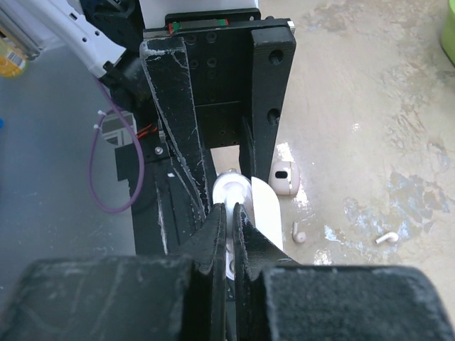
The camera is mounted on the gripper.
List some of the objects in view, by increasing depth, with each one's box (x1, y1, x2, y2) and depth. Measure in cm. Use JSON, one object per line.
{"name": "white earbud", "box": [375, 232, 399, 244], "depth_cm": 38.1}
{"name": "white earbud", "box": [292, 222, 306, 244], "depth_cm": 40.2}

